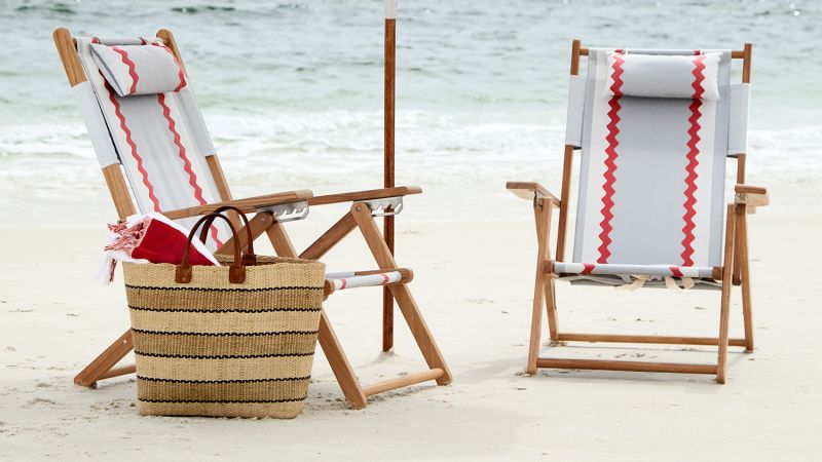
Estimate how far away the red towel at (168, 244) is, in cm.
569.1
